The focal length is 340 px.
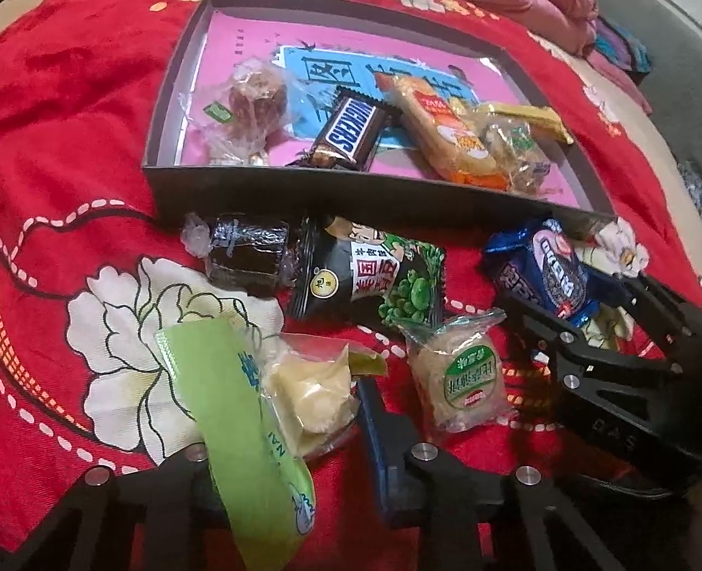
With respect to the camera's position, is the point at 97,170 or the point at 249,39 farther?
the point at 249,39

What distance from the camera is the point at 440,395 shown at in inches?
4.67

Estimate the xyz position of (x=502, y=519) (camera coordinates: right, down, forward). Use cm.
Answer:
(3.8, 5.5, 6.3)

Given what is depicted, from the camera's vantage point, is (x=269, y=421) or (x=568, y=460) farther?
(x=568, y=460)

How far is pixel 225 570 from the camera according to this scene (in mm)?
83

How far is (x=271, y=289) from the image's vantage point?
0.434 feet

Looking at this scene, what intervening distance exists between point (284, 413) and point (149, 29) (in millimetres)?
300

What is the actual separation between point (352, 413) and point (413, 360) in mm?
36

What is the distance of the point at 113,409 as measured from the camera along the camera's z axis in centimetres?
8.9

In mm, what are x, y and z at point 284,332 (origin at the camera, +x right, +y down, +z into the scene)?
(-25, 18, 129)

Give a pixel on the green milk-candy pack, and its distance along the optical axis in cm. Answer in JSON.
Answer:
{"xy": [244, 419], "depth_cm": 7.6}

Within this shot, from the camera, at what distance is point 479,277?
0.171 meters

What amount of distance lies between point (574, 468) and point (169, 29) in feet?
1.327

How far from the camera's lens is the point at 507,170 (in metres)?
0.187

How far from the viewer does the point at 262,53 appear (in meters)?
0.204

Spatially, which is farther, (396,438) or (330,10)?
(330,10)

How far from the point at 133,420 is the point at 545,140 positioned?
1.151 ft

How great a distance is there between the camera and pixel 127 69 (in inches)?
6.35
